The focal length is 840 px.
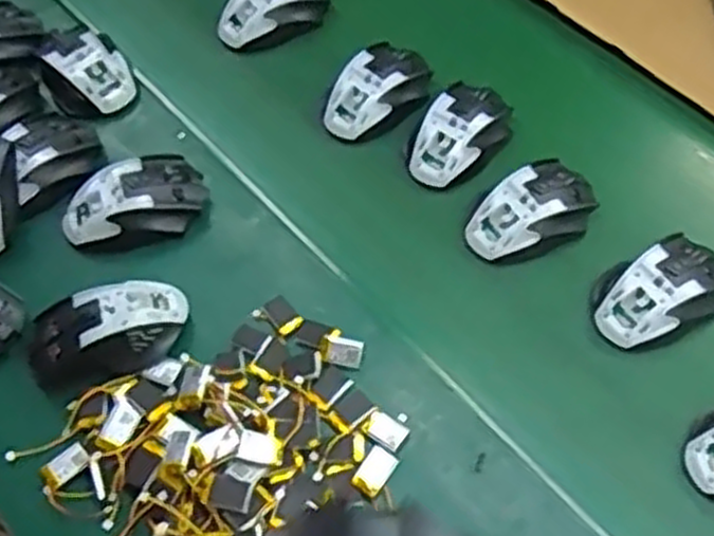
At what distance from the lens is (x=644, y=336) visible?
645 mm

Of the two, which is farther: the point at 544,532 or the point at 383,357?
the point at 383,357

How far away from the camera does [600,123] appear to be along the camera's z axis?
0.774m

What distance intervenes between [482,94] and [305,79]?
0.177m

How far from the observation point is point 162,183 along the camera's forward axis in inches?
28.47

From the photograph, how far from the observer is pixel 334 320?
0.667 meters

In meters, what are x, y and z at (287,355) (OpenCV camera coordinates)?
(-0.054, 0.068, 0.660)

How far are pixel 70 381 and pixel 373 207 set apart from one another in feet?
0.954

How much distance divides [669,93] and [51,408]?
607 mm

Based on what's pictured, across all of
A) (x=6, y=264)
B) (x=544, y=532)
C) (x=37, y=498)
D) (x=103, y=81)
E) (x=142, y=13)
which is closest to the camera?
(x=544, y=532)

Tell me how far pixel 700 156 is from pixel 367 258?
318mm

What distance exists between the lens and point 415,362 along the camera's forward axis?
0.650 m

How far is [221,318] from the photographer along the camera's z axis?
679mm

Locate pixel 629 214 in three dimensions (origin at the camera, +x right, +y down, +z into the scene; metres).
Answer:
(0.243, -0.048, 0.736)

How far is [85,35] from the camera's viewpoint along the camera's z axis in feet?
2.678

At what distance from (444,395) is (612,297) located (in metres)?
0.156

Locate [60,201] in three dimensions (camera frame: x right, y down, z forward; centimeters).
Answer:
(-25.8, -5.8, 75.4)

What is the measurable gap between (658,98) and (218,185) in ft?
1.376

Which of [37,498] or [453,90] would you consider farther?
[453,90]

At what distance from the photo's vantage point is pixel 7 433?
2.117ft

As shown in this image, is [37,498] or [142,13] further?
[142,13]

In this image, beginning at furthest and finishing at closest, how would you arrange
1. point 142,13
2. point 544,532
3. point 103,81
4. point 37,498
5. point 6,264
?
point 142,13 → point 103,81 → point 6,264 → point 37,498 → point 544,532

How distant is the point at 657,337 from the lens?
0.643 m
